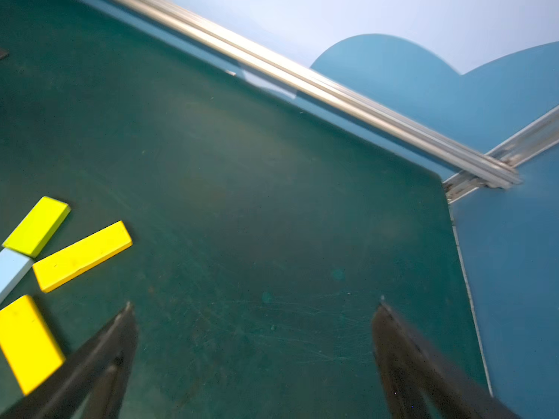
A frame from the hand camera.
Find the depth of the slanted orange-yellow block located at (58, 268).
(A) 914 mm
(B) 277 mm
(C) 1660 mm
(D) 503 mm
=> (B) 277 mm
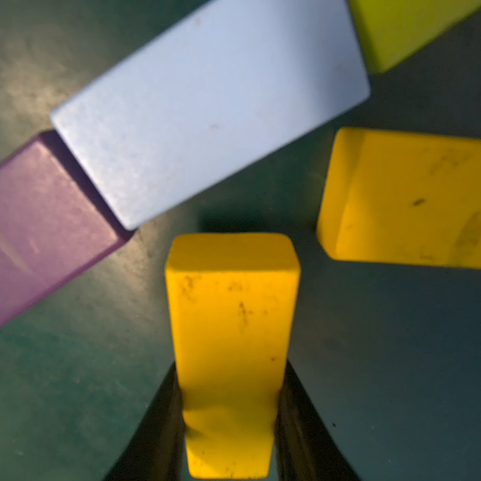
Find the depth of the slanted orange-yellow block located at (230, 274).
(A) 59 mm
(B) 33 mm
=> (A) 59 mm
